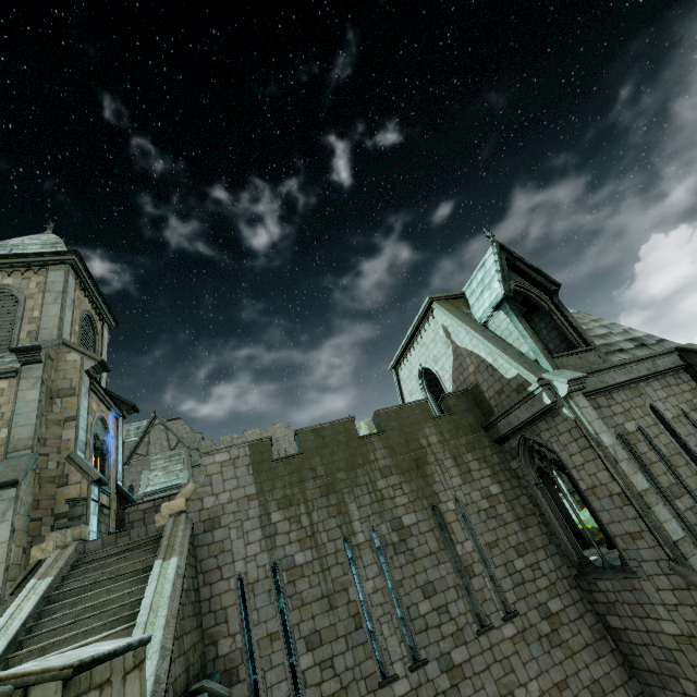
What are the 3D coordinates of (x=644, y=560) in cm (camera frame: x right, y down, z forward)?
(793, 568, 935)

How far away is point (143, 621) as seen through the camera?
658 cm

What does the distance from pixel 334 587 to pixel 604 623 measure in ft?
27.8

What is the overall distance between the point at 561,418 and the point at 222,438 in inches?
1737

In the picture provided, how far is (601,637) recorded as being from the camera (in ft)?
34.8

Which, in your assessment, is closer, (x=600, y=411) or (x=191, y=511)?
(x=191, y=511)

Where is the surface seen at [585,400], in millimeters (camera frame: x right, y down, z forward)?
(7376, 1611, 10852)

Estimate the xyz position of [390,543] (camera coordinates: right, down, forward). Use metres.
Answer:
(1.34, 6.23, 11.11)

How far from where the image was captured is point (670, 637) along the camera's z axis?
9.05 m

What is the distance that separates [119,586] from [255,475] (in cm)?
434

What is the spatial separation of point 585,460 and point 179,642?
37.0ft

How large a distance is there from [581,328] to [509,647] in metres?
10.7

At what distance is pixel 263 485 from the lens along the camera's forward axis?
1137 cm

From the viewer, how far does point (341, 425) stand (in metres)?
13.1

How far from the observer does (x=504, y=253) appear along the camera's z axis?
1462 centimetres

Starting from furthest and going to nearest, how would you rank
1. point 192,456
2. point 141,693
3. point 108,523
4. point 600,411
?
point 192,456, point 108,523, point 600,411, point 141,693

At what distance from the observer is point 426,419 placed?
13875 mm

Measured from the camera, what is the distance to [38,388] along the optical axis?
12305 millimetres

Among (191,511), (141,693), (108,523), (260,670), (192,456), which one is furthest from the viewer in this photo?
(192,456)

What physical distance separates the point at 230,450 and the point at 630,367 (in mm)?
14445

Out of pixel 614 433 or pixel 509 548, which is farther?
pixel 509 548

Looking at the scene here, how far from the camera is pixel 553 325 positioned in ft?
46.1

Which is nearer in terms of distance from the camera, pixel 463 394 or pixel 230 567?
pixel 230 567
